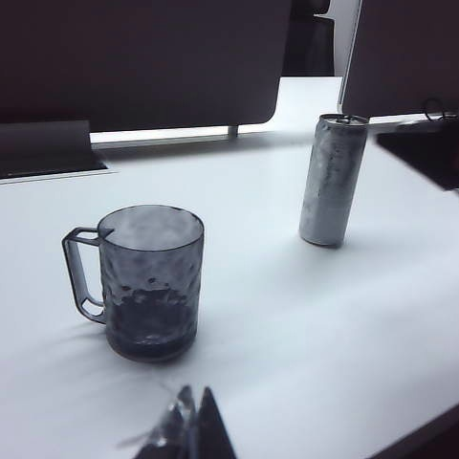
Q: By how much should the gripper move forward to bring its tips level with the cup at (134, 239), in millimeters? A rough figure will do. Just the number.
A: 235
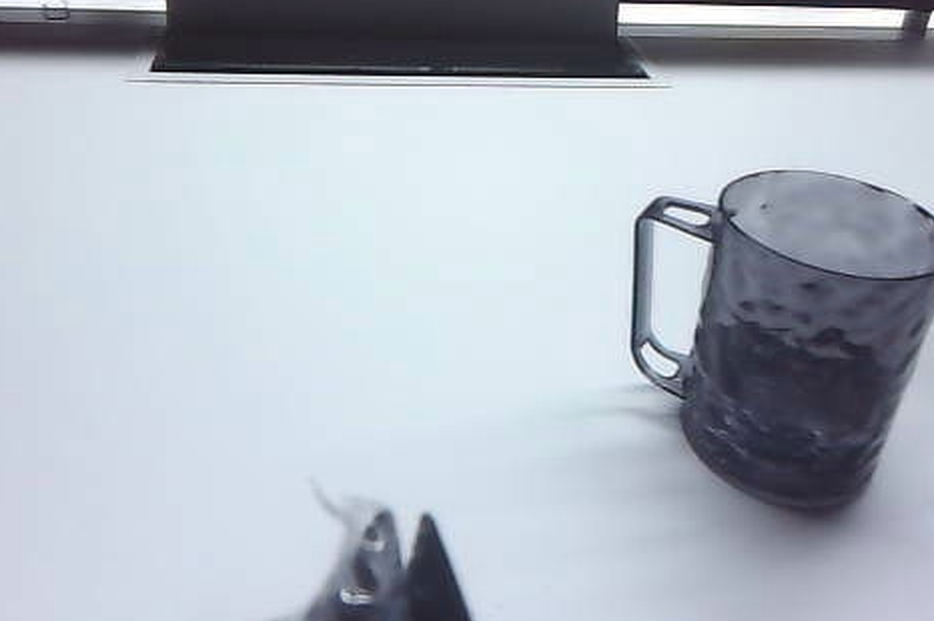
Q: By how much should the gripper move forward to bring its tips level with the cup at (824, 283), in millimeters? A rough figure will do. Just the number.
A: 169
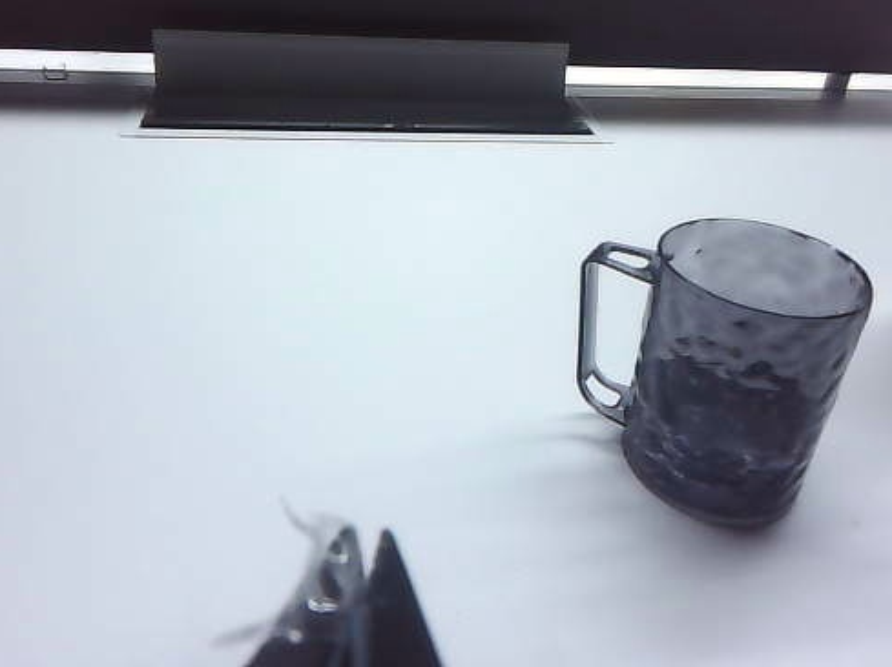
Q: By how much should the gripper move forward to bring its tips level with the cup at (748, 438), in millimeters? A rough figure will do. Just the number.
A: 166
